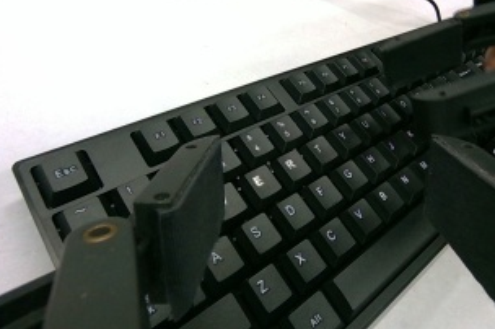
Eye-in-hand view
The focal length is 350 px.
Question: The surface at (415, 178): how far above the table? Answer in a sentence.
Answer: Relative to the table, the height of the surface at (415, 178) is 2.0 cm.

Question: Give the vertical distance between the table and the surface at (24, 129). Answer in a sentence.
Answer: Measured up from the table, the surface at (24, 129) is at 0.0 cm.

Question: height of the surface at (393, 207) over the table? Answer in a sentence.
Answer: Relative to the table, the height of the surface at (393, 207) is 2.0 cm.

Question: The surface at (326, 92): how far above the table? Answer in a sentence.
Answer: Relative to the table, the height of the surface at (326, 92) is 1.9 cm.

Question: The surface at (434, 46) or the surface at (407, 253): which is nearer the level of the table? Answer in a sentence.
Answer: Of the surface at (434, 46) and the surface at (407, 253), the surface at (407, 253) is lower.

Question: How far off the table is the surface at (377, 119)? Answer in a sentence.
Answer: Measured up from the table, the surface at (377, 119) is at 2.1 cm.

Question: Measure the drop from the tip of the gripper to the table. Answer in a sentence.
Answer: The fingertips are 7.1 cm off the table.

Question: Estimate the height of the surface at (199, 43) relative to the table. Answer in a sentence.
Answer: Measured up from the table, the surface at (199, 43) is at 0.0 cm.

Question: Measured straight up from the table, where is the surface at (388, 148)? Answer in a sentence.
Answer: Measured up from the table, the surface at (388, 148) is at 2.1 cm.

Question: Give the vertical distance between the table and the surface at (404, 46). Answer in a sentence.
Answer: Measured up from the table, the surface at (404, 46) is at 6.7 cm.

